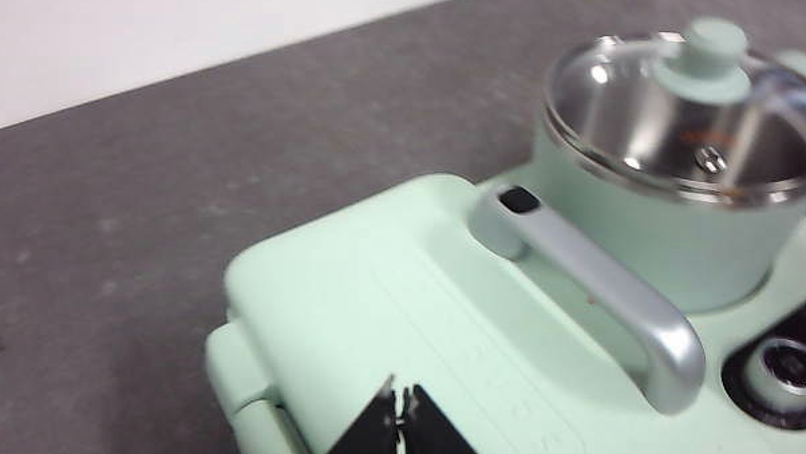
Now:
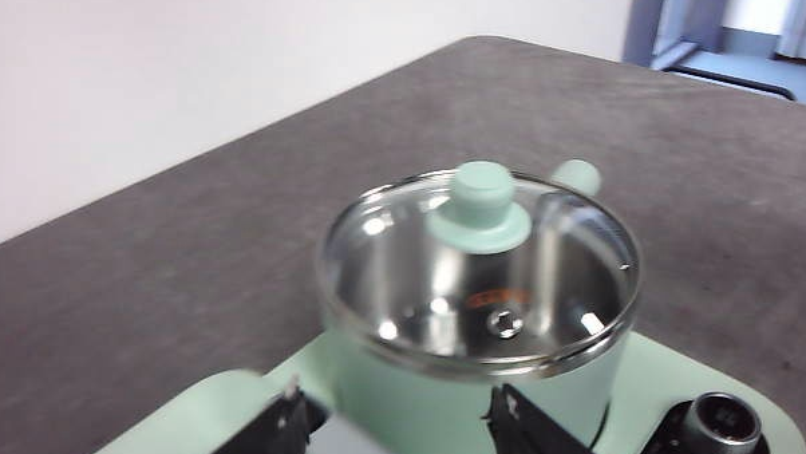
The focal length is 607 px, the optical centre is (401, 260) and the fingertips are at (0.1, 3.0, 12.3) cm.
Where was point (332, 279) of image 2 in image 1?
[556, 105]
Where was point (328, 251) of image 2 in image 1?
[556, 82]
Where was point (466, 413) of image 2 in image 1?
[658, 228]
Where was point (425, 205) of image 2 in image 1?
[646, 62]
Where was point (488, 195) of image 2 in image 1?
[722, 50]
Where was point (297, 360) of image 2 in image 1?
[497, 181]
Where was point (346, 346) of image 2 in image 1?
[556, 164]
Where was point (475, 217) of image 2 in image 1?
[702, 69]
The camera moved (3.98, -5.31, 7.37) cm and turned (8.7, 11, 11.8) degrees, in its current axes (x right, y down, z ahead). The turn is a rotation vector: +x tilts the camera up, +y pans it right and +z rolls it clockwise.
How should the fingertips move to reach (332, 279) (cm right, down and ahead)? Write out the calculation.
In image 1: (556, 105)
Lens distortion: small
Without the rotation = (556, 105) rotated by (-8.7, -11, -11.8) degrees = (411, 187)
Disparity in y = 187 - 279 = -92 px
Pixels from centre = 187 - 260 = -73 px
Depth = (focal length * move down - pixels from centre * move ahead) / disparity = (607 * (-5.31) - (-73) * 7.37) / (-92) = (-3223.17 - (-538.01)) / (-92) = -2685.16 / (-92) = 29.2 cm
Right of the camera = (x - centre x) * depth / focal length = (332 - 401) * 29.2 / 607 = -3.3 cm
Down from the camera = (y - centre y) * depth / focal length = (279 - 260) * 29.2 / 607 = 0.9 cm
Offset = (right, down, depth) - fingertips = (-3.3, 0.9, 29.2) - (0.1, 3.0, 12.3) = (-3.4, -2.1, 16.9) cm
Between the fingers? no
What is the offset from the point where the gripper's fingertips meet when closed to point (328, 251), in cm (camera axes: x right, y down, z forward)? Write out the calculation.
In image 1: (556, 82)
Lens distortion: small
Without the rotation = (556, 82) rotated by (-8.7, -11, -11.8) degrees = (406, 167)
Disparity in y = 167 - 251 = -84 px
Pixels from centre = 167 - 260 = -93 px
Depth = (focal length * move down - pixels from centre * move ahead) / disparity = (607 * (-5.31) - (-93) * 7.37) / (-84) = (-3223.17 - (-685.41)) / (-84) = -2537.76 / (-84) = 30.2 cm
Right of the camera = (x - centre x) * depth / focal length = (328 - 401) * 30.2 / 607 = -3.6 cm
Down from the camera = (y - centre y) * depth / focal length = (251 - 260) * 30.2 / 607 = -0.4 cm
Offset = (right, down, depth) - fingertips = (-3.6, -0.4, 30.2) - (0.1, 3.0, 12.3) = (-3.7, -3.4, 17.9) cm
Between the fingers? no
